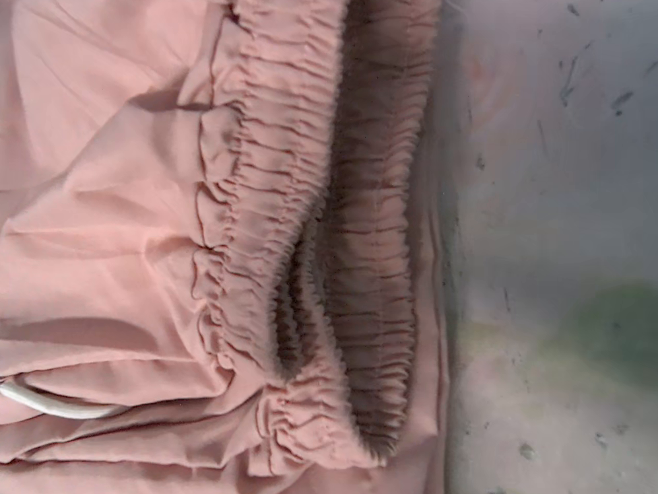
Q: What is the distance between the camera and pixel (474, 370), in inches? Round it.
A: 6 inches
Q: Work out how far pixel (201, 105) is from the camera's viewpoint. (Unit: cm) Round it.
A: 14 centimetres
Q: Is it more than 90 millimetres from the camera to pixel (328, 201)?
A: yes
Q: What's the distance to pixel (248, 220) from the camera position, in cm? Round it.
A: 13 centimetres
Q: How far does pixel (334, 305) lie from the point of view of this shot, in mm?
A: 145 millimetres
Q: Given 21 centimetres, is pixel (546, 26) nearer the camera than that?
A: yes
